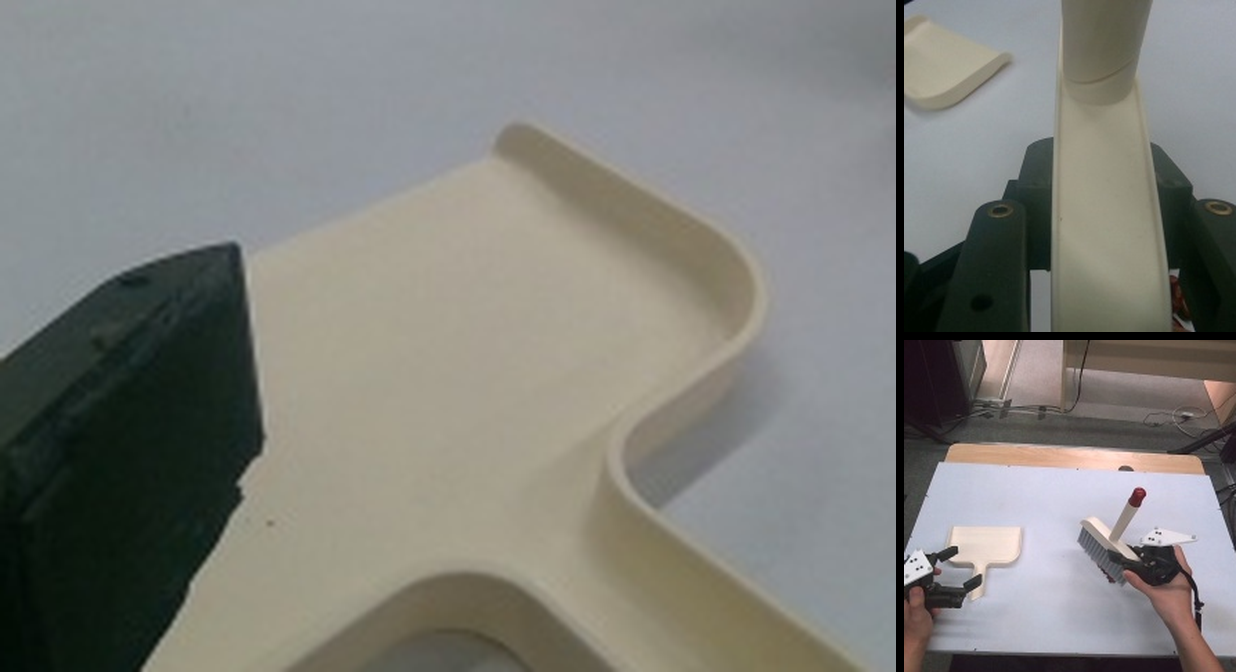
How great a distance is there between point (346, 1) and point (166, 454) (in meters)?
0.300

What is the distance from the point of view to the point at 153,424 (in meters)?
0.080

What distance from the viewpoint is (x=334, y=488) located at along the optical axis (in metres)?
0.175

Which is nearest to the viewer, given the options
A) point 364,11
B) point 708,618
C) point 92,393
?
point 92,393

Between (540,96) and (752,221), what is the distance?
0.087m

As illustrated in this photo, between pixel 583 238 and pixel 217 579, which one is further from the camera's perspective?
pixel 583 238

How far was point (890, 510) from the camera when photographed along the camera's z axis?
0.169 m

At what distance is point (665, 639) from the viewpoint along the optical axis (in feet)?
0.490

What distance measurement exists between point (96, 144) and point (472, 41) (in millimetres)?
130

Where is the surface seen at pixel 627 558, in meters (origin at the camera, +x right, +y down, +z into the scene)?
(0.030, 0.037, 0.155)

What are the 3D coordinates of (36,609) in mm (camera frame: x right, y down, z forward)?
(-27, 18, 68)

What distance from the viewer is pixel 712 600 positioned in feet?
0.471

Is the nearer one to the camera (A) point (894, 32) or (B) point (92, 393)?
(B) point (92, 393)

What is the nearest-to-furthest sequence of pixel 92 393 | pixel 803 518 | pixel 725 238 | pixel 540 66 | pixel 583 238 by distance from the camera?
pixel 92 393, pixel 803 518, pixel 725 238, pixel 583 238, pixel 540 66

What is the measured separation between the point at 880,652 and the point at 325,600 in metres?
0.091

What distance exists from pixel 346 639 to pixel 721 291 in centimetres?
11.2

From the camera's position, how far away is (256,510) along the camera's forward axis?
0.563 feet

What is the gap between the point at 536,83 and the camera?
30.3cm

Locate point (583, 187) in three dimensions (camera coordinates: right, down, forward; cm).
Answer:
(3.4, -3.8, 23.2)

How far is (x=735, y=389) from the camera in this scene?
194 mm

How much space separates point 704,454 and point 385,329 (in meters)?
0.073

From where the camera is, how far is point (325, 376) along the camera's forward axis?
19.6 cm
